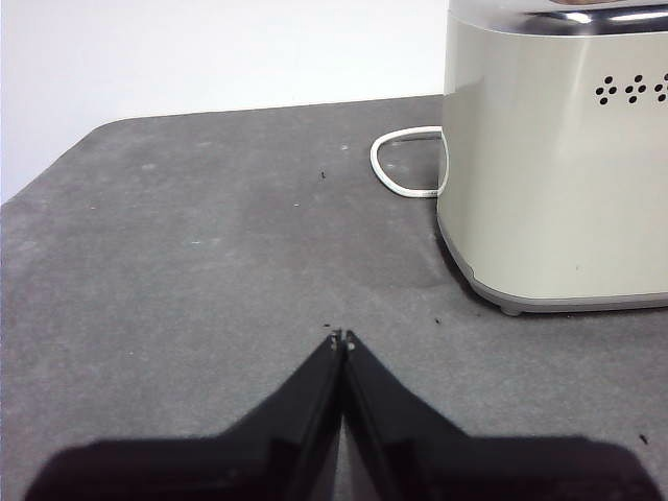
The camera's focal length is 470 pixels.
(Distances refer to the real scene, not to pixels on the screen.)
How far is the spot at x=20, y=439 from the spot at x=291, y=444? Best guess: 26.3 centimetres.
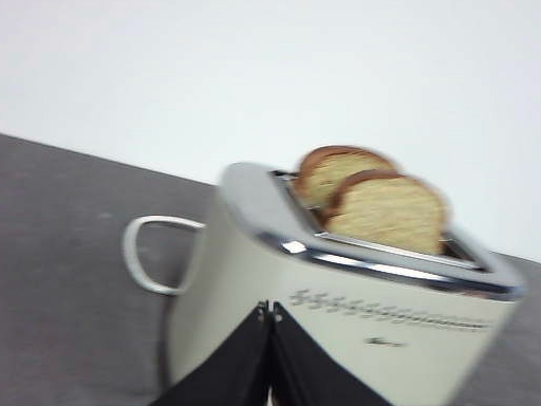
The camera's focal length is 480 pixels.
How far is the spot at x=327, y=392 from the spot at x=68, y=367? Best guess: 35.7 centimetres.
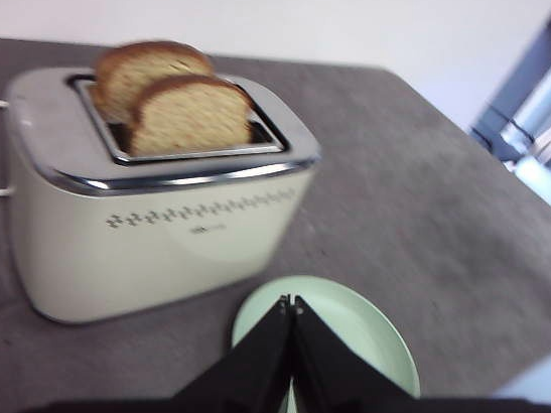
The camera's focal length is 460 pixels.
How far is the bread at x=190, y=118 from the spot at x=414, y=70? Best guess: 116.1 centimetres.
